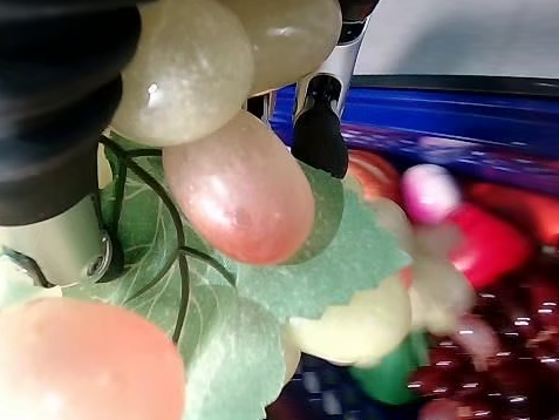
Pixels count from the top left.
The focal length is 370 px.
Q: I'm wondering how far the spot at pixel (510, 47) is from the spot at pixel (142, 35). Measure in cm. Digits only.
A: 81
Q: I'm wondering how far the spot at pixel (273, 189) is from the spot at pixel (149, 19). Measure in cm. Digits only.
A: 4
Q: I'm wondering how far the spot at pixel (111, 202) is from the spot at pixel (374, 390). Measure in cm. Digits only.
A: 38
